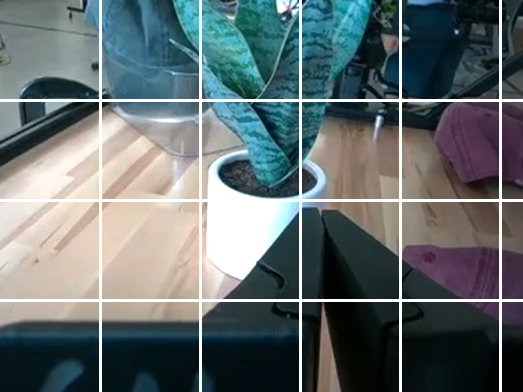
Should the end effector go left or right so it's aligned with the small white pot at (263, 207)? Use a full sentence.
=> For alignment with the small white pot at (263, 207), the direction of travel is left.
